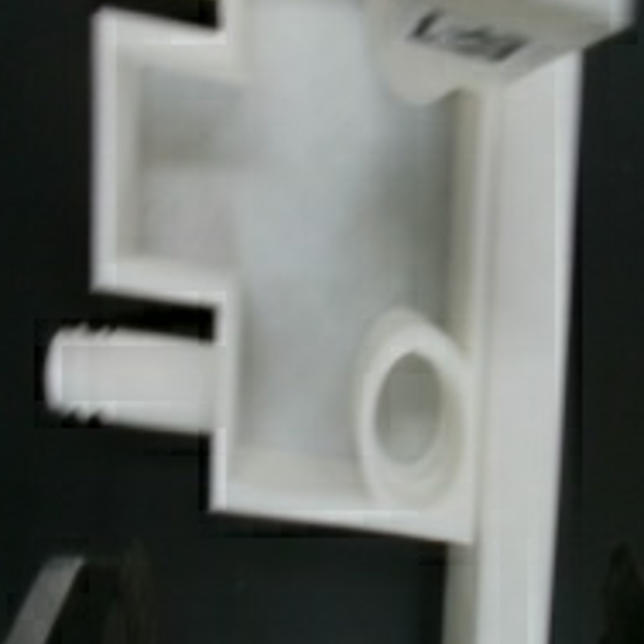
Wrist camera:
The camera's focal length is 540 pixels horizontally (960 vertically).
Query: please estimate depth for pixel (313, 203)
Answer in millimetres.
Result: 167
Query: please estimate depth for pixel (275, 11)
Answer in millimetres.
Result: 163
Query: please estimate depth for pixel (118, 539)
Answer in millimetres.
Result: 174
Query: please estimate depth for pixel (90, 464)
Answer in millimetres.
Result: 172
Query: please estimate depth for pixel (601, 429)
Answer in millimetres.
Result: 177
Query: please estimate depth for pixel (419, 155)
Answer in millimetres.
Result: 167
